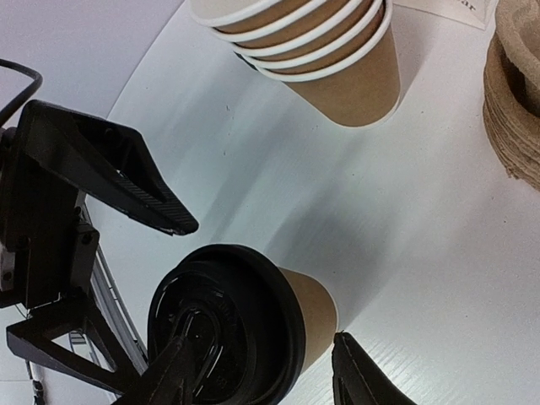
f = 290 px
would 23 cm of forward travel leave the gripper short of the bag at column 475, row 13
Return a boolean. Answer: false
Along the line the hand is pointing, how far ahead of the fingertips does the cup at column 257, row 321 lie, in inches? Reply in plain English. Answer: To be level with the cup at column 257, row 321, the gripper must still advance 0.6 in.
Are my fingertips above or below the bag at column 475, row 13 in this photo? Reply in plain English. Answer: In the photo, the fingertips are below the bag at column 475, row 13.
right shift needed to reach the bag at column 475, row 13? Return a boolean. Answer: true
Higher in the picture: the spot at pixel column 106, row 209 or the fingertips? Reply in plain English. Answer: The spot at pixel column 106, row 209 is higher in the picture.
